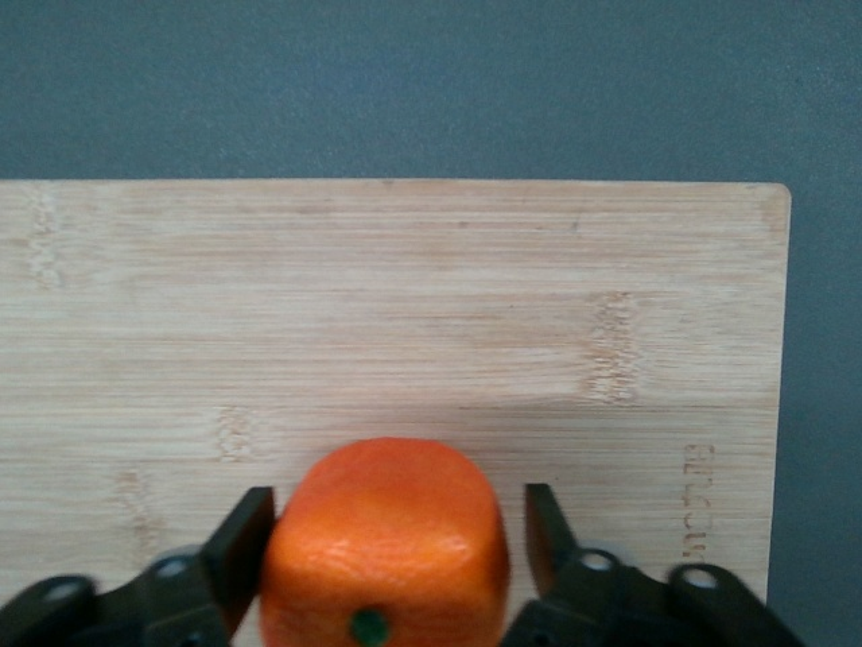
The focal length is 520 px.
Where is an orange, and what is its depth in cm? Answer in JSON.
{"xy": [384, 541], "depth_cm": 11.7}
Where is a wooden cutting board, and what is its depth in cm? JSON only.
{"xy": [404, 310], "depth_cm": 16.9}
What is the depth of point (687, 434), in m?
0.171
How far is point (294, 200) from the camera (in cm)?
16.6
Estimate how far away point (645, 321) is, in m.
0.168
